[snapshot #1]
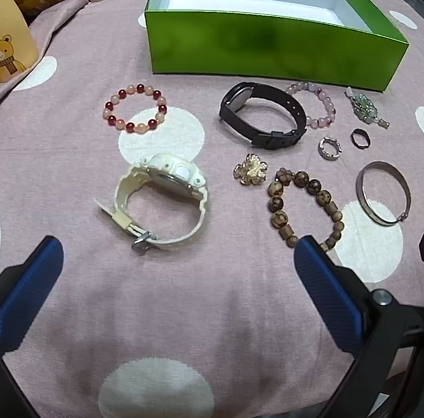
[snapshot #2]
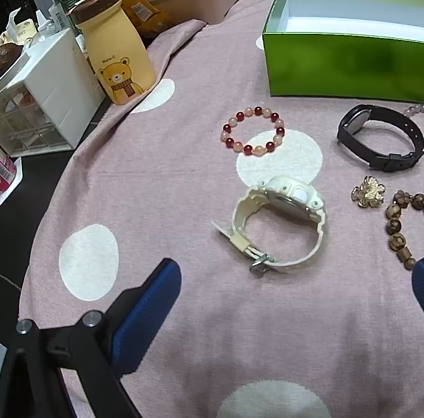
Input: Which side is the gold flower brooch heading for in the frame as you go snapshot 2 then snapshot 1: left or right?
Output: Left
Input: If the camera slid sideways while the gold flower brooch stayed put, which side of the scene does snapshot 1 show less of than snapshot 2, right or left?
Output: Left
